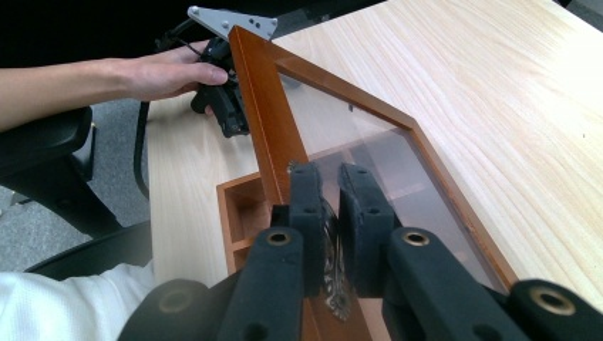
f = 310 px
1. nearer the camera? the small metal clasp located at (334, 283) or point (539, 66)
the small metal clasp located at (334, 283)
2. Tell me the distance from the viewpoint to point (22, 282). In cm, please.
Maybe 33 centimeters.
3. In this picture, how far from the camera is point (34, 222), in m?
It's roughly 1.16 meters from the lens.
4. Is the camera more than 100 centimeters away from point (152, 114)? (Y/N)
N
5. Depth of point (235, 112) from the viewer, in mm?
It's roughly 330 millimeters from the lens.
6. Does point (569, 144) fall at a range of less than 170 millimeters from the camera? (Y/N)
N
